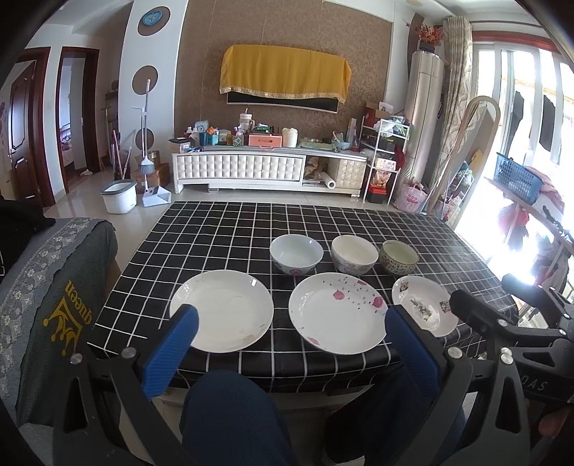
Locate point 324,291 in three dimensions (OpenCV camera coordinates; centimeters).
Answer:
(6.7, 10.3, 42.6)

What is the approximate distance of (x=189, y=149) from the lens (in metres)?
1.546

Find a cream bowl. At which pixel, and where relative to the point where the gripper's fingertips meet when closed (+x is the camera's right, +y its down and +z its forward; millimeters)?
(354, 253), offset (156, -1, 390)

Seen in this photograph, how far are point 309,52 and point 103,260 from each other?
2.110 metres

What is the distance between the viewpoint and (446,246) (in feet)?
2.157

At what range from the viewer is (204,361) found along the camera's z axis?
28.1 centimetres

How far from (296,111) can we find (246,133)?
58.5 cm

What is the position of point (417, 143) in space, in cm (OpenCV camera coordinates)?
(121.2, -92.4, 171.0)

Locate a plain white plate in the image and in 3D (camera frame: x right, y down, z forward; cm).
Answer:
[222, 310], at (-12.0, 12.5, 36.2)

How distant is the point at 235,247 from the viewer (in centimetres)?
52.9

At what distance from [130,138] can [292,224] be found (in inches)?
85.37

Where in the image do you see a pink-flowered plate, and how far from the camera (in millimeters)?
(337, 314), 387 millimeters

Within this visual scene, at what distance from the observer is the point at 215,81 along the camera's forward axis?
5.053ft

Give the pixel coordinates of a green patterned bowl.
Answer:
[399,257]

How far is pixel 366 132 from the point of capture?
1868 millimetres

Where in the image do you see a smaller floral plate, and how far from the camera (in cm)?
(425, 305), 41.4 cm

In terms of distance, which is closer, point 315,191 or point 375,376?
point 375,376

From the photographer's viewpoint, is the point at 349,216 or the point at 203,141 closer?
the point at 349,216

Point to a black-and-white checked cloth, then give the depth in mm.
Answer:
(222, 233), 575 mm

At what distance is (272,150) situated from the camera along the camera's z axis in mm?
1667

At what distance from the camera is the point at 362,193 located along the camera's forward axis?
2025 mm

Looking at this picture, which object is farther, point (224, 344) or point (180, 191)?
point (180, 191)

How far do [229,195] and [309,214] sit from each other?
48.71 inches
